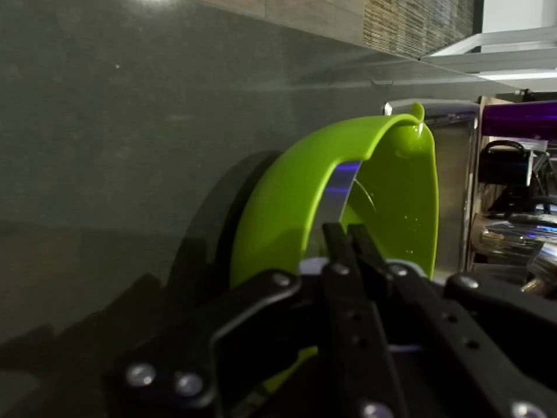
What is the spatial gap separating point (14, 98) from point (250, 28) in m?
0.145

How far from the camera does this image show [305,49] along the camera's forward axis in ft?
1.004

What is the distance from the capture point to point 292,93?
30.1 centimetres

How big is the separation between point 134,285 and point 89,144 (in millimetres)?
72

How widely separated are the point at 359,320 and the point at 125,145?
0.463 ft

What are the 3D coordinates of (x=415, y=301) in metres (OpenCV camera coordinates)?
(0.034, 0.023, 0.107)

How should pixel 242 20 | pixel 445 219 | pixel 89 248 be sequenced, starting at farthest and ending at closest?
pixel 445 219 > pixel 242 20 > pixel 89 248

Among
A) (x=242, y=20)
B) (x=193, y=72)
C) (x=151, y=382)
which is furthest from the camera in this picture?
(x=242, y=20)

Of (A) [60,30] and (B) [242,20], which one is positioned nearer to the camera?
(A) [60,30]

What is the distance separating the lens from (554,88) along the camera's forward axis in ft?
6.592

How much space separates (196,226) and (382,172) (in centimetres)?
15.0

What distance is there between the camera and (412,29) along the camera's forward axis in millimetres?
3219

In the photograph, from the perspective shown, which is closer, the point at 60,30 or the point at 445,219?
the point at 60,30

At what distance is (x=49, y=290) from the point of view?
0.173 metres

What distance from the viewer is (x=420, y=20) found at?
3.353 metres

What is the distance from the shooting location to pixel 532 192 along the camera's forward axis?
1039 millimetres

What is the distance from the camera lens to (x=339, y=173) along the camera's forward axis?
0.663ft

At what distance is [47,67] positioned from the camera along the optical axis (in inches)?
6.31

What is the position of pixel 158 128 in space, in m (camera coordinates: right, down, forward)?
(-0.059, -0.039, 0.207)

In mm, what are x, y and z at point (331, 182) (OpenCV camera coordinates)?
(25, -13, 201)

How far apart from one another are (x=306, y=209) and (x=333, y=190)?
0.016 metres

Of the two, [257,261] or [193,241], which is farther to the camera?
[193,241]

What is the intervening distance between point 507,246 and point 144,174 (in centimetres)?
97.0
